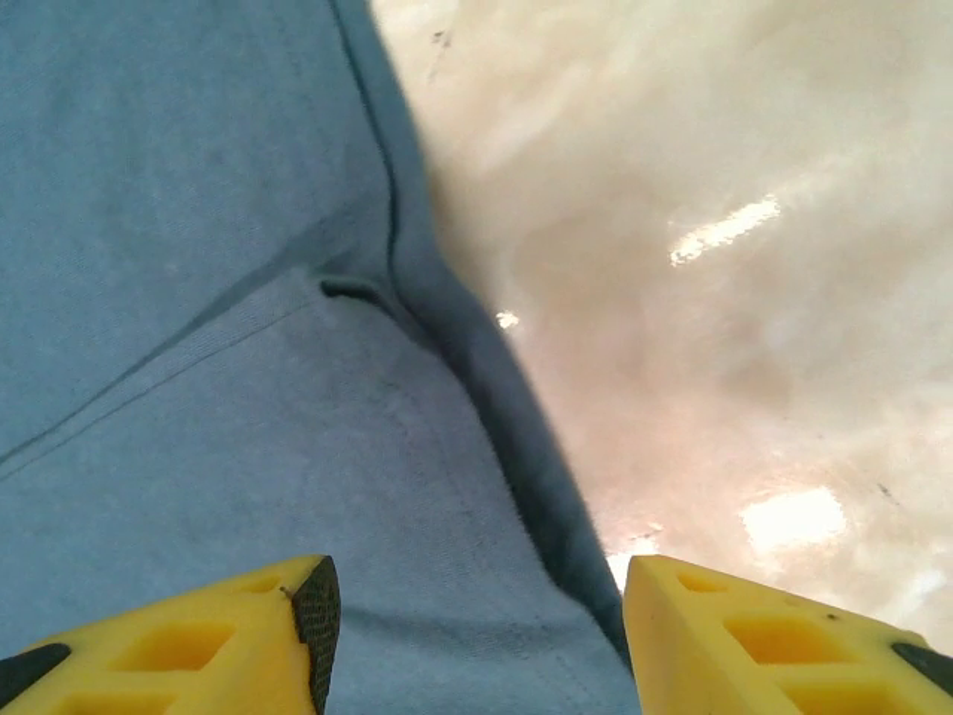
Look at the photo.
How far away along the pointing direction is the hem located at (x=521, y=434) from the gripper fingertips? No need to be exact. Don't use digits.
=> Forty-five millimetres
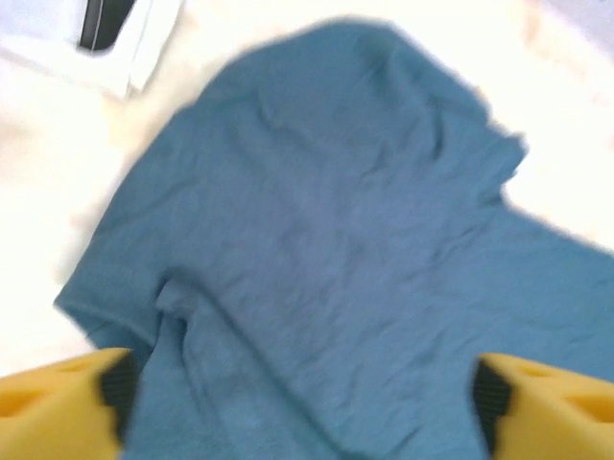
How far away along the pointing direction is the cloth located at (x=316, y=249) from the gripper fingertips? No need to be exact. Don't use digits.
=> One hundred thirty-five millimetres
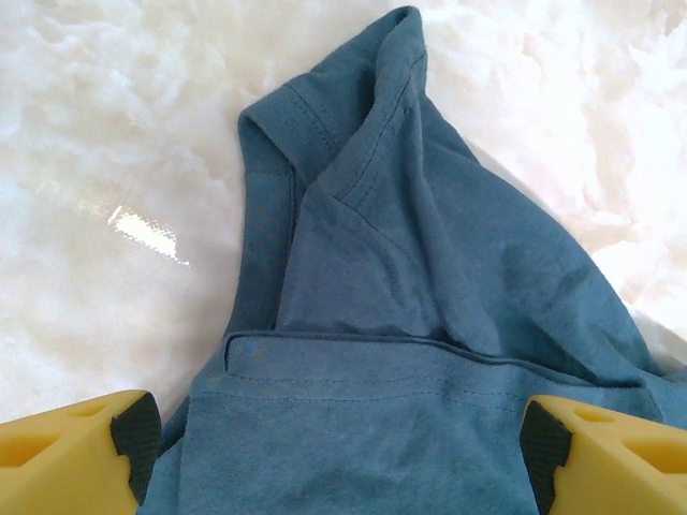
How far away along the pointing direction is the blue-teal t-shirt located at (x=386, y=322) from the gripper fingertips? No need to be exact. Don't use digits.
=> Sixty millimetres
